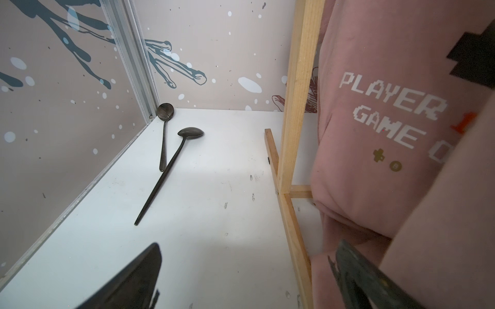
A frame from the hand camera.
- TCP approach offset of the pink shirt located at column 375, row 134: 7 centimeters
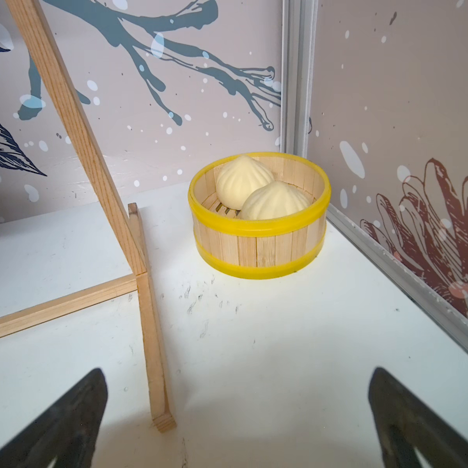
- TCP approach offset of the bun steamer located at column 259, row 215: 18 centimeters
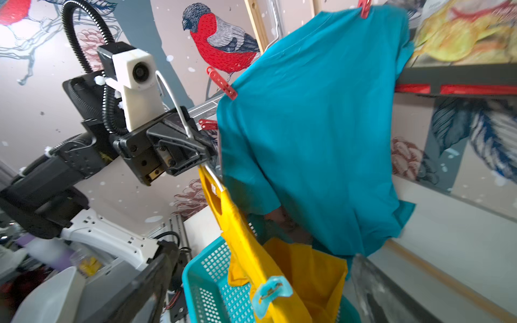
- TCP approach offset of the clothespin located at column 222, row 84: 22 centimeters
